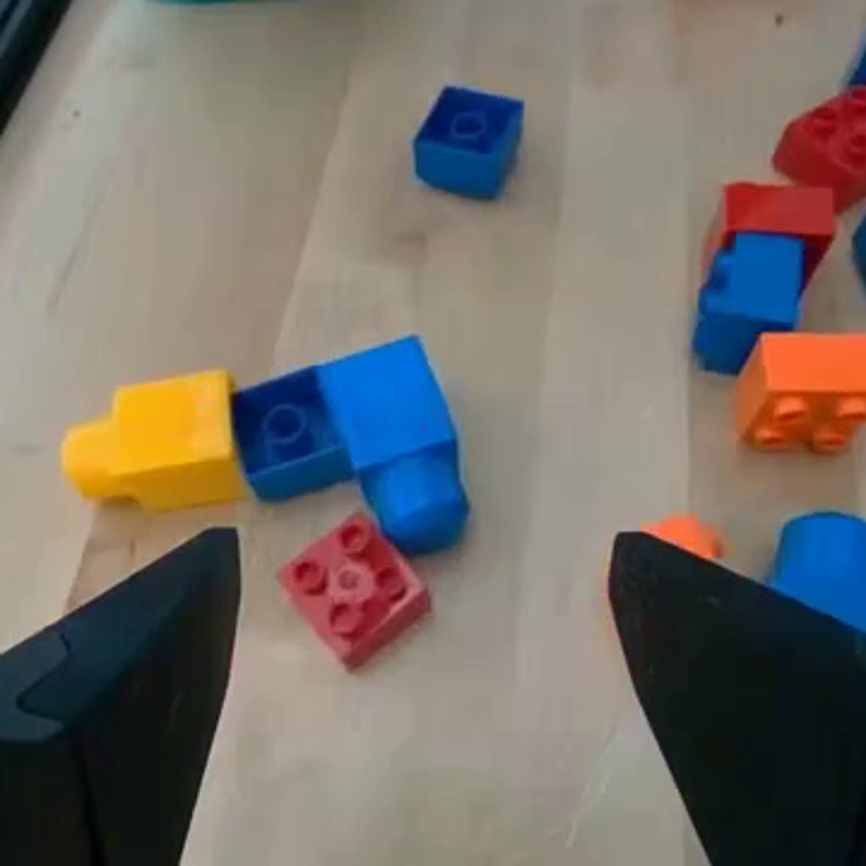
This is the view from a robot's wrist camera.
Query: If you stood in front of the camera facing into its lens, which hand would be on the side of the blue brick located at (749, 297): left or right?
Result: left
Query: Taking x to grow rightward, would the offset dx = x_object - x_centre for the orange block located at (814, 383) be positive or negative?
Result: positive
